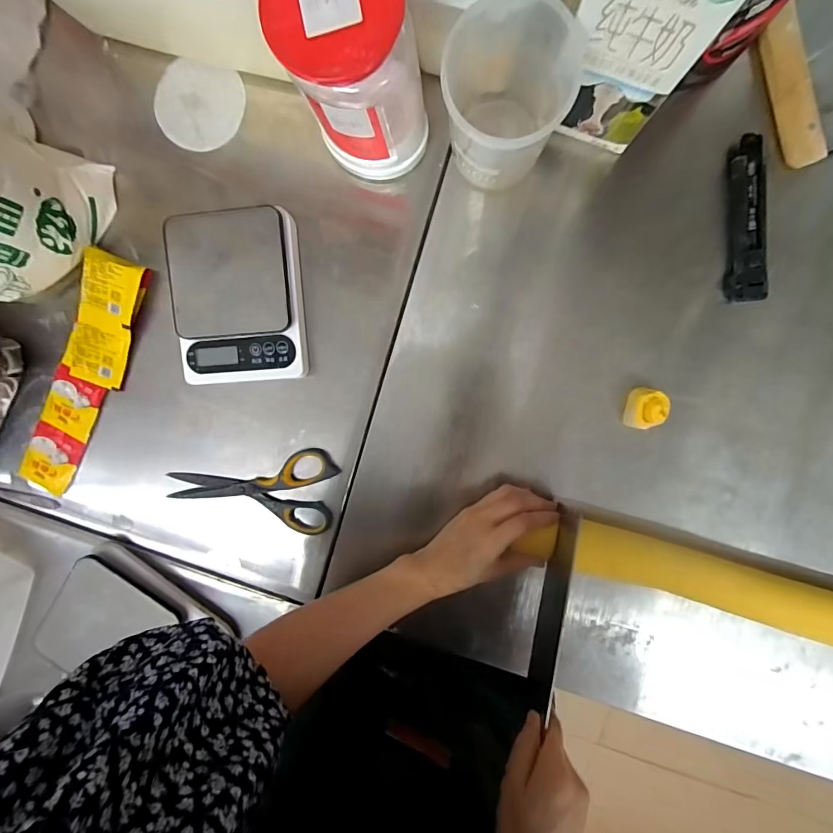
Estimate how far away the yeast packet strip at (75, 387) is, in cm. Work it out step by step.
Edge pixels: (121, 258), (50, 495)
Actual size across the view ≈ 28.2 cm
Size in pixels = √((121 − 50)² + (495 − 258)²) = 247 px
Focal length ≈ 430 px
Depth = focal length × actual size ÷ size in pixels = 430 × 28.2 ÷ 247 = 49.1 cm
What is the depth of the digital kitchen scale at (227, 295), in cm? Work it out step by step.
Edge pixels: (228, 208), (244, 382)
Actual size across the view ≈ 18.4 cm
Size in pixels = √((244 − 228)² + (382 − 208)²) = 175 px
Depth = focal length × actual size ÷ size in pixels = 430 × 18.4 ÷ 175 = 45.2 cm
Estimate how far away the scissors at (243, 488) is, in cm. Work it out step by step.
Edge pixels: (167, 474), (332, 519)
Actual size across the view ≈ 19.1 cm
Size in pixels = √((332 − 167)² + (519 − 474)²) = 171 px
Depth = focal length × actual size ÷ size in pixels = 430 × 19.1 ÷ 171 = 48.0 cm
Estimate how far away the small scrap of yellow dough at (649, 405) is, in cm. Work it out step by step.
Edge pixels: (623, 409), (671, 409)
Actual size across the view ≈ 5.0 cm
Size in pixels = 671 − 623 = 48 px
Depth = focal length × actual size ÷ size in pixels = 430 × 5.0 ÷ 48 = 44.8 cm
